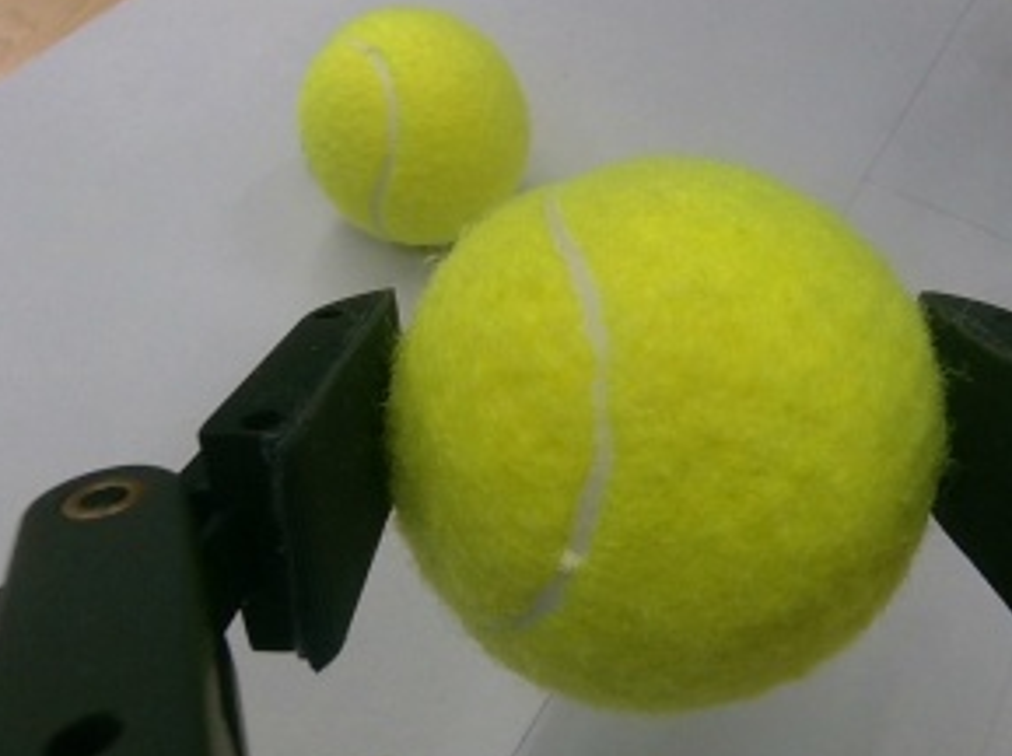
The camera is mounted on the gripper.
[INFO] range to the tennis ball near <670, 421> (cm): 7.8
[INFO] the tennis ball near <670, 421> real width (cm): 6.8
